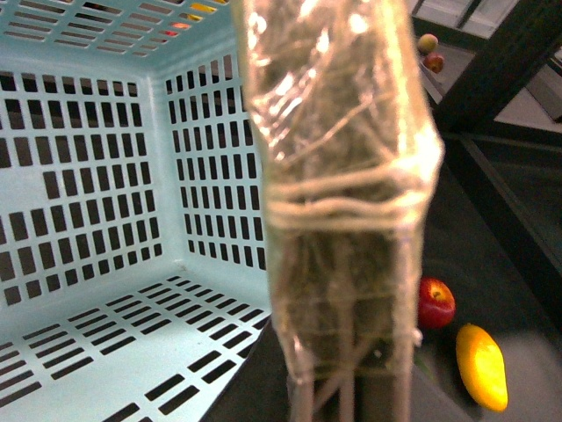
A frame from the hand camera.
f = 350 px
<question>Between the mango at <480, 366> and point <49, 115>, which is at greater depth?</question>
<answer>mango at <480, 366></answer>
